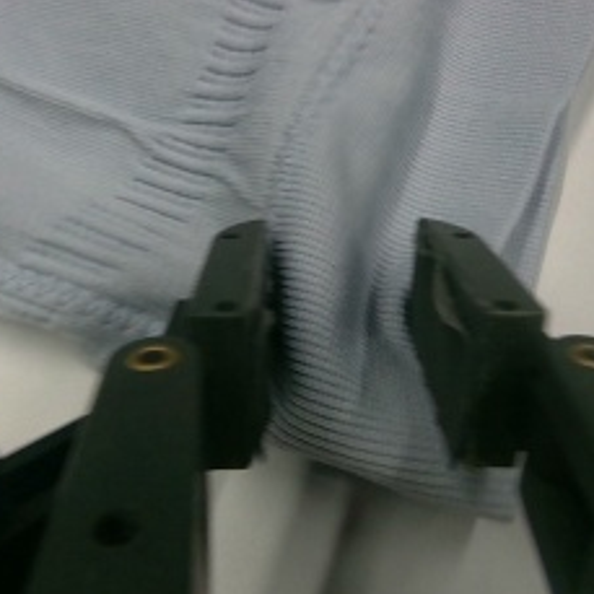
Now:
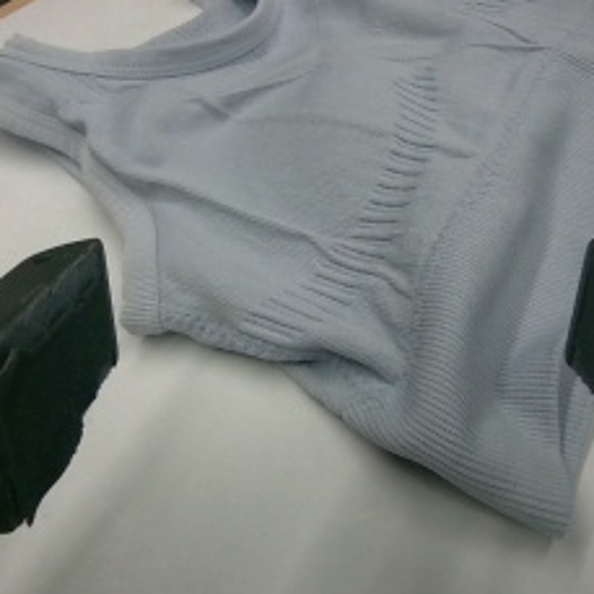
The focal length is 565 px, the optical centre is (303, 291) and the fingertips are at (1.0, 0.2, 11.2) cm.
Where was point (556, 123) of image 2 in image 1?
out of view
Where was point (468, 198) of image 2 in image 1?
[336, 61]
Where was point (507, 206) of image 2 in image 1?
[388, 73]
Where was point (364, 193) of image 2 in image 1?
[197, 55]
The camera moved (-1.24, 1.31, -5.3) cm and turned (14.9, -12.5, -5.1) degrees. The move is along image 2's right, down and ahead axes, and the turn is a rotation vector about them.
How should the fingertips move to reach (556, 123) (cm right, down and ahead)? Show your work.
In image 1: out of view, so can't triangulate
Depth ≈ 20.5 cm
Right of the camera = (x − centre x) × depth / focal length = (556 − 303) × 20.5 / 565 = 9.2 cm
Down from the camera = (y − centre y) × depth / focal length = (123 − 291) × 20.5 / 565 = -6.1 cm
From the fingertips = (right, down, depth) − fingertips = (9.2, -6.1, 20.5) − (1.0, 0.2, 11.2) = (8.2, -6.3, 9.3) cm
Between the fingers? no
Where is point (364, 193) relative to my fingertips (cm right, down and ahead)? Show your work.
In image 1: (197, 55)
Lens distortion: small
Without the rotation = (197, 55) rotated by (-14.9, 12.5, 5.1) degrees = (338, 214)
Shift in x = 338 − 364 = -26 px
Pixels from centre = 338 − 303 = 35 px
Depth = (focal length × move right − pixels from centre × move ahead) / shift = (565 × (-1.24) − 35 × (-5.3)) / (-26) = (-700.6 − (-185.5)) / (-26) = -515.1 / (-26) = 19.8 cm
Right of the camera = (x − centre x) × depth / focal length = (364 − 303) × 19.8 / 565 = 2.1 cm
Down from the camera = (y − centre y) × depth / focal length = (193 − 291) × 19.8 / 565 = -3.4 cm
From the fingertips = (right, down, depth) − fingertips = (2.1, -3.4, 19.8) − (1.0, 0.2, 11.2) = (1.1, -3.6, 8.6) cm
Between the fingers? no
